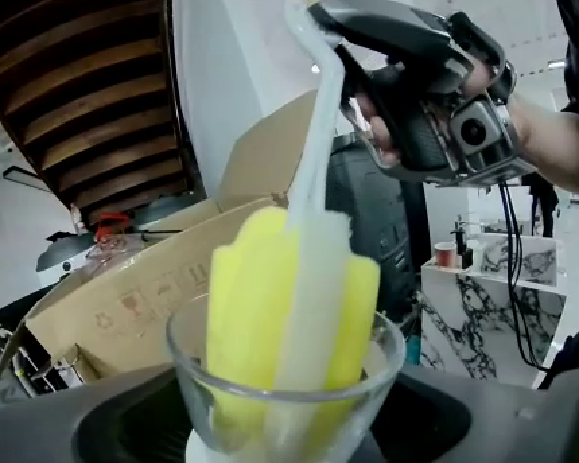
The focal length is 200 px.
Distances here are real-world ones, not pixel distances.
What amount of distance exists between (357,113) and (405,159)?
46 millimetres

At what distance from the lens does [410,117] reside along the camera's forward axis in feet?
0.386

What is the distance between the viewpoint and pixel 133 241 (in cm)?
56.1

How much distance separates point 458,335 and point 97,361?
3.203ft

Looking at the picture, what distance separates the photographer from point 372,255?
84.3 cm

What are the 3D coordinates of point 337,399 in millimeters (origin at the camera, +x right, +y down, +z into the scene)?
(18, 57, 55)

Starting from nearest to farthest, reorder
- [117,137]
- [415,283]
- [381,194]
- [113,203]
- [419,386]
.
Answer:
[419,386], [381,194], [415,283], [117,137], [113,203]

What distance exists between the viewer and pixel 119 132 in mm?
1236

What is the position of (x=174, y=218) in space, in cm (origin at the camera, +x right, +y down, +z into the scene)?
(-45.2, -6.2, 73.9)

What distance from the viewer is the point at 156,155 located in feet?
5.262

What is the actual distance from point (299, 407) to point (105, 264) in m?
0.674

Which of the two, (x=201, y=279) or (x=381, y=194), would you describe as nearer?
(x=201, y=279)

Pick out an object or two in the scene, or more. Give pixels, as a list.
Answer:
- brush [295,295]
- clear glass cup [287,423]

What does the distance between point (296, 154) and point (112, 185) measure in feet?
6.791

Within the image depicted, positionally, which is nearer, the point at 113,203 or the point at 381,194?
the point at 381,194

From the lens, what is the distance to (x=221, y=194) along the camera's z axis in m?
0.714

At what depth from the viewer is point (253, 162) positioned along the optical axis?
535 millimetres

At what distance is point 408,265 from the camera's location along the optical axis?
102.2 cm
